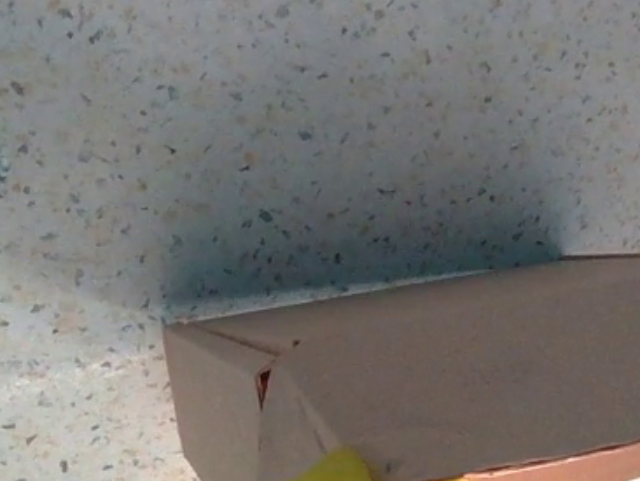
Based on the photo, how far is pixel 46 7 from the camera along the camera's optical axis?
16.5 cm

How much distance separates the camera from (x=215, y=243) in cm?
20.3

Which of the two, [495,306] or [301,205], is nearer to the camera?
[495,306]

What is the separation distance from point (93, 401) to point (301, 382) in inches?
4.75

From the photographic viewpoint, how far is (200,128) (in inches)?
7.44

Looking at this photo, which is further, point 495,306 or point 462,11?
point 462,11

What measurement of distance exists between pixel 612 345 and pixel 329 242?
0.360ft

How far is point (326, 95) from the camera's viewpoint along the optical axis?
0.653 ft

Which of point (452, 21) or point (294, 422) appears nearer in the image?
point (294, 422)

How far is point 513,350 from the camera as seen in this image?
117mm

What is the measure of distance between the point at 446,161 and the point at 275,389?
12.6 centimetres

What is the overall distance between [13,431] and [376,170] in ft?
0.43

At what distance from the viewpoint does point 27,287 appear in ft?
0.61

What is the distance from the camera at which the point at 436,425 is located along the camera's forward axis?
0.322 ft

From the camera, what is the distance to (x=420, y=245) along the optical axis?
23.1 cm

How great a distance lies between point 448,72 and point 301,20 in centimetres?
5.1

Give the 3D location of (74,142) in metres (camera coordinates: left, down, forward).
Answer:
(0.062, -0.025, 0.178)

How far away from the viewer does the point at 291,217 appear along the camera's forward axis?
0.686 ft

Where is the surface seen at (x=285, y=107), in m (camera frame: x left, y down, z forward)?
(0.009, -0.038, 0.196)

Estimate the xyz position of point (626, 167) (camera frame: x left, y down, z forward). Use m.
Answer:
(-0.119, -0.028, 0.255)
